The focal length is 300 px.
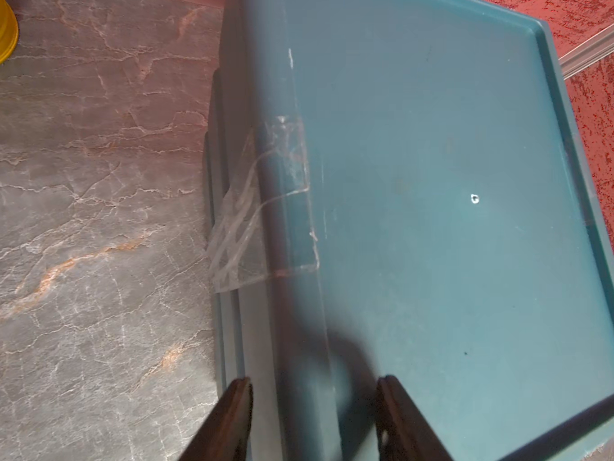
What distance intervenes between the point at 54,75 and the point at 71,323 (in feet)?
0.682

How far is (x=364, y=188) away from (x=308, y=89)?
39 millimetres

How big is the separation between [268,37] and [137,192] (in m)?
0.238

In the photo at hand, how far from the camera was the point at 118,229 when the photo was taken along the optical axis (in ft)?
0.902

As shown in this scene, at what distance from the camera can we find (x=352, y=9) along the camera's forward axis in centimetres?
12.3

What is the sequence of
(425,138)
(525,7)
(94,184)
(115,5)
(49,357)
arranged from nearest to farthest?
(425,138), (49,357), (94,184), (115,5), (525,7)

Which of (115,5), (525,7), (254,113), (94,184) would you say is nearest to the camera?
(254,113)

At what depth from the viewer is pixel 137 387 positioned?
0.856 feet

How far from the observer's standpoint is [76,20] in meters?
0.292

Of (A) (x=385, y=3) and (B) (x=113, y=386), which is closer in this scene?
(A) (x=385, y=3)

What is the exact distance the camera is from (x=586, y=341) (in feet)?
0.464

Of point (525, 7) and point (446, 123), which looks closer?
point (446, 123)

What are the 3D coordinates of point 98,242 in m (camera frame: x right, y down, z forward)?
(-0.181, 0.009, 0.268)

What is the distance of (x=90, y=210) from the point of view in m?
0.270

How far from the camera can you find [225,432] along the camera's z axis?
0.241 feet

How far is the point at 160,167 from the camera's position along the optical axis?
0.973ft

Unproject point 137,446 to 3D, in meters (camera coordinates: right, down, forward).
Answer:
(-0.137, 0.164, 0.254)

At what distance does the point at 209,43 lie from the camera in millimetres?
337

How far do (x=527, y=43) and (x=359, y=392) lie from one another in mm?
196

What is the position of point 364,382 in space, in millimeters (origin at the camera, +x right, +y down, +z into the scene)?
(18, 44, 94)

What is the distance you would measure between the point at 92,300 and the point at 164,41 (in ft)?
0.826

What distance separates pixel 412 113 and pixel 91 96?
303 mm

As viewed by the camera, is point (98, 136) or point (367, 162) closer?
point (367, 162)
